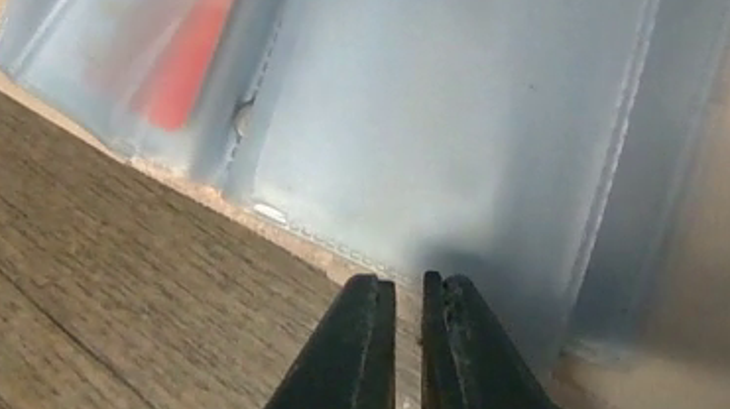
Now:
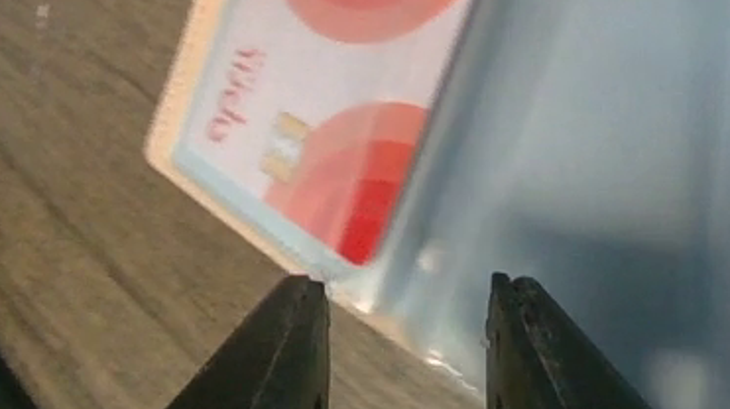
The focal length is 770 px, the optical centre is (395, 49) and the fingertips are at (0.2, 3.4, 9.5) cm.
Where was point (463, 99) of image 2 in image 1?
out of view
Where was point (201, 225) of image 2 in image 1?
[30, 151]
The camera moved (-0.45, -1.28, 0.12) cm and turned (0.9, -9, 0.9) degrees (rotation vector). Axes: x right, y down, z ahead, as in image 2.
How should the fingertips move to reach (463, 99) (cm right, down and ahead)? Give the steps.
Match in image 1: out of view, so can't triangulate
Depth ~ 11.8 cm
Right of the camera = (x - centre x) * depth / focal length = (463 - 395) * 11.8 / 770 = 1.0 cm
Down from the camera = (y - centre y) * depth / focal length = (99 - 49) * 11.8 / 770 = 0.8 cm
Offset = (right, down, depth) - fingertips = (1.0, 0.8, 11.8) - (0.2, 3.4, 9.5) = (0.8, -2.6, 2.3) cm
Between the fingers? no
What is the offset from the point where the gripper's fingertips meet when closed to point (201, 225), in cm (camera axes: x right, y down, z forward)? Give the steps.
Match in image 1: (30, 151)
Lens distortion: small
Corrected for the turn = (30, 151) rotated by (-0.9, 9, -0.9) degrees = (170, 162)
Parallax in y = 162 - 225 = -63 px
Pixels from centre = 162 - 49 = 113 px
Depth = (focal length * move down - pixels from centre * move ahead) / parallax = (770 * (-1.28) - 113 * 0.12) / (-63) = (-985.6 - 13.56) / (-63) = -999.16 / (-63) = 15.9 cm
Right of the camera = (x - centre x) * depth / focal length = (201 - 395) * 15.9 / 770 = -4.0 cm
Down from the camera = (y - centre y) * depth / focal length = (225 - 49) * 15.9 / 770 = 3.6 cm
Offset = (right, down, depth) - fingertips = (-4.0, 3.6, 15.9) - (0.2, 3.4, 9.5) = (-4.2, 0.2, 6.4) cm
Between the fingers? no
